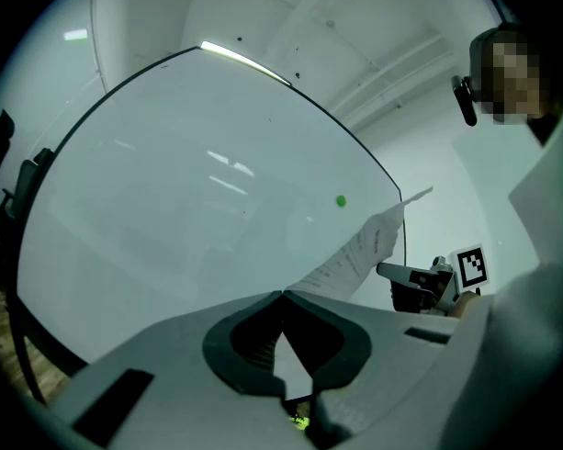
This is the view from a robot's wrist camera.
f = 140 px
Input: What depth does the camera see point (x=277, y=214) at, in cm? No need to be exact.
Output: 26cm or so.
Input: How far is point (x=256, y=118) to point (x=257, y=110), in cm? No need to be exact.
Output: My estimate is 4cm.
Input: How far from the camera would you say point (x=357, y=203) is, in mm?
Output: Approximately 395mm.
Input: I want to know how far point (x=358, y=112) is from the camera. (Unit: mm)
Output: 1567mm, roughly.
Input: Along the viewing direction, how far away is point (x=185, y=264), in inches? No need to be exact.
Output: The depth is 7in.
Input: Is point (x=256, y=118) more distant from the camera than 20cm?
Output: Yes.
